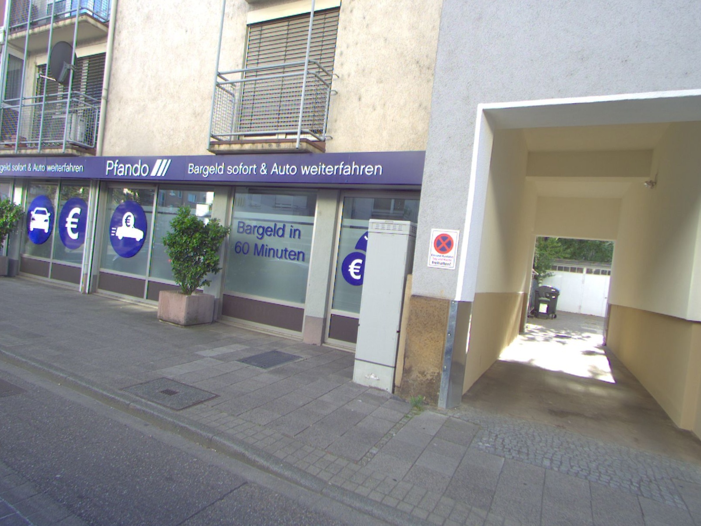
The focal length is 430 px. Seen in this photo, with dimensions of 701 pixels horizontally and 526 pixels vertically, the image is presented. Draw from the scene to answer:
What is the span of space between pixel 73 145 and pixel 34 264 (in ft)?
11.1

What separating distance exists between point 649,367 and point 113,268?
10.4 m

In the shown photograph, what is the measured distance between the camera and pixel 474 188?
182 inches

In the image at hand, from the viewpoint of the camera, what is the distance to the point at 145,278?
875 centimetres

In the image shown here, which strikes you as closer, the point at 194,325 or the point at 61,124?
the point at 194,325

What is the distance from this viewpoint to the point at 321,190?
6.95 meters

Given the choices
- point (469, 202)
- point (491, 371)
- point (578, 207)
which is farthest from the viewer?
point (578, 207)

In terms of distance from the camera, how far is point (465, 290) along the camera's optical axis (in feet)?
15.2

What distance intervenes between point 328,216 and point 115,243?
535 centimetres

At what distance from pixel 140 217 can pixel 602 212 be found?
41.2 feet

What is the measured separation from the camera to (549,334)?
14.6m

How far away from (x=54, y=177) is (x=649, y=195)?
12.4 meters

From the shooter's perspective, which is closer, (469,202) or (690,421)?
(469,202)

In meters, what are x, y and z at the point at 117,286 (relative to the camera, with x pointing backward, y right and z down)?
(-9.15, -5.08, 0.49)

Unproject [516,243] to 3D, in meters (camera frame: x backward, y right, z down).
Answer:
(-9.24, 3.47, -0.39)

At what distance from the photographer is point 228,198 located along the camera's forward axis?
25.7 feet

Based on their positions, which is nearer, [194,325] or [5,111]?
[194,325]

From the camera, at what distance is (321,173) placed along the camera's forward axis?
6.45 m

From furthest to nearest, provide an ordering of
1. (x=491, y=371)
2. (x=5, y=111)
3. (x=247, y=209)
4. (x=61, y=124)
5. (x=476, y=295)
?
(x=5, y=111) → (x=61, y=124) → (x=247, y=209) → (x=491, y=371) → (x=476, y=295)

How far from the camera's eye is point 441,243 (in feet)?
15.5

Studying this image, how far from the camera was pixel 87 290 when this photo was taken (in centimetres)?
931

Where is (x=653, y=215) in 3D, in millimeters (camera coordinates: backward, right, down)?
(-7986, 5371, -810)

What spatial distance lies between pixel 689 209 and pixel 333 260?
4715 mm
